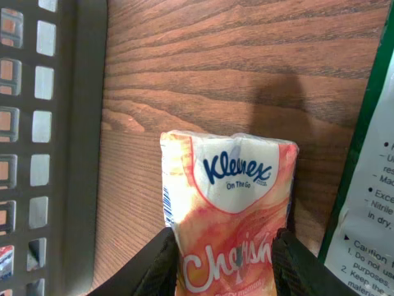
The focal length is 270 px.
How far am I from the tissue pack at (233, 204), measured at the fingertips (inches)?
0.8in from the fingertips.
